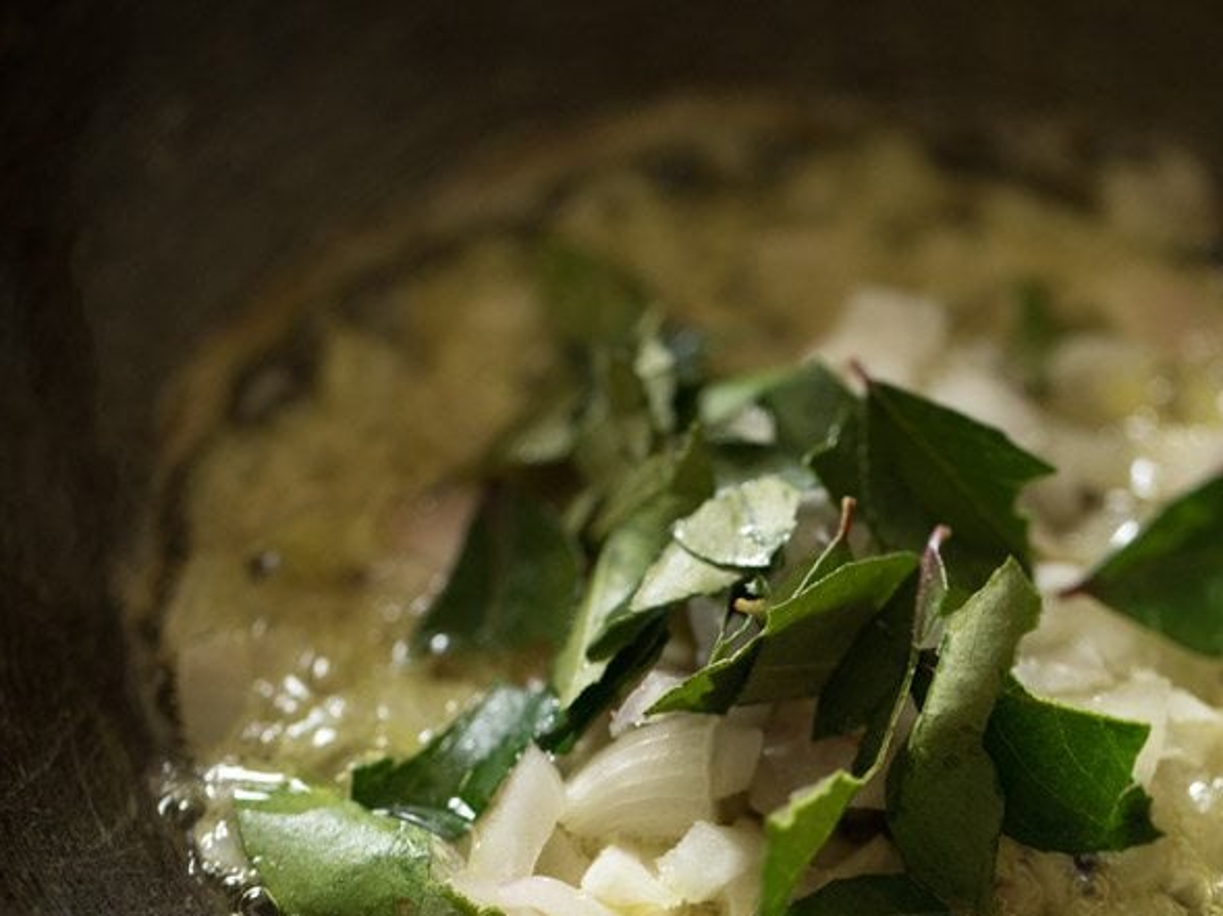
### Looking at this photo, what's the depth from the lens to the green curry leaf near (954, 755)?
0.240m

